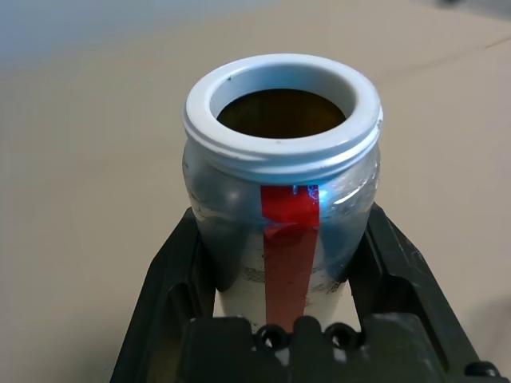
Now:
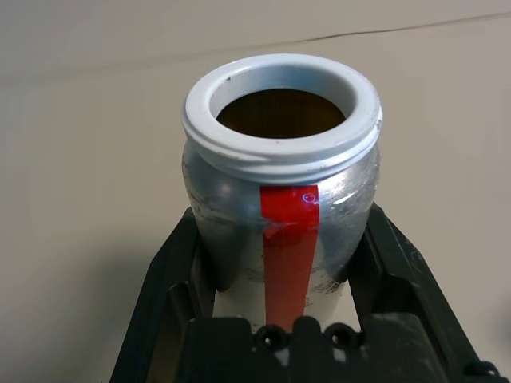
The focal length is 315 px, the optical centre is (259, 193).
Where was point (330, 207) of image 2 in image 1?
moved
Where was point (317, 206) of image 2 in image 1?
moved
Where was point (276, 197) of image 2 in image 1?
moved
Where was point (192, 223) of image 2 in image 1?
on the gripper
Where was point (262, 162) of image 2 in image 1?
moved
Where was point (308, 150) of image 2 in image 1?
moved
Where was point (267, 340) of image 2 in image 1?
on the gripper
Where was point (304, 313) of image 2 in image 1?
on the gripper
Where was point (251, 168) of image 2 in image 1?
moved
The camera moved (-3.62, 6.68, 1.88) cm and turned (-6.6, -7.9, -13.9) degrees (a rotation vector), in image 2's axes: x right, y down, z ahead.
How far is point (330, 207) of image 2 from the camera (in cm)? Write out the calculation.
Match in image 1: it moved, so can't triangulate
Estimated depth ≈ 7.0 cm
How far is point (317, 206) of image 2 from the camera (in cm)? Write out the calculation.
Match in image 1: it moved, so can't triangulate
Estimated depth ≈ 6.9 cm
